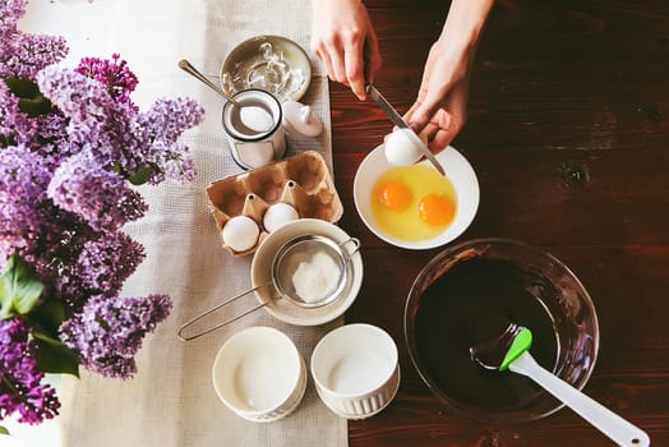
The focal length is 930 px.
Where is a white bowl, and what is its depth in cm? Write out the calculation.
Position in the image: (452, 173)
Edge pixels: (354, 192), (478, 199)
Size in the image = √((478 - 354)² + (199 - 192)²) = 124 px
Physical size ≈ 14.8 cm
Depth = focal length × physical size / size in the image = 930 × 14.8 / 124 = 111.0 cm
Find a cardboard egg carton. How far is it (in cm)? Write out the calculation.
Position in the image: (273, 189)
Edge pixels: (210, 206), (333, 183)
Size in the image = √((333 - 210)² + (206 - 183)²) = 125 px
Physical size ≈ 15.1 cm
Depth = focal length × physical size / size in the image = 930 × 15.1 / 125 = 112.3 cm
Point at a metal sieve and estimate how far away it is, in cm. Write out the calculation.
Position in the image: (298, 277)
Edge pixels: (178, 336), (359, 245)
Size in the image = √((359 - 178)² + (336 - 245)²) = 203 px
Physical size ≈ 22.9 cm
Depth = focal length × physical size / size in the image = 930 × 22.9 / 203 = 104.9 cm
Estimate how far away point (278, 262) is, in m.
1.045
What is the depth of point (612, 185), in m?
1.103
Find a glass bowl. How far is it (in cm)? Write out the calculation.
Position in the image: (487, 300)
Edge pixels: (407, 308), (596, 349)
Size in the image = √((596 - 407)² + (349 - 308)²) = 193 px
Physical size ≈ 21.4 cm
Depth = focal length × physical size / size in the image = 930 × 21.4 / 193 = 103.1 cm
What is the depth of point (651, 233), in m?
1.083
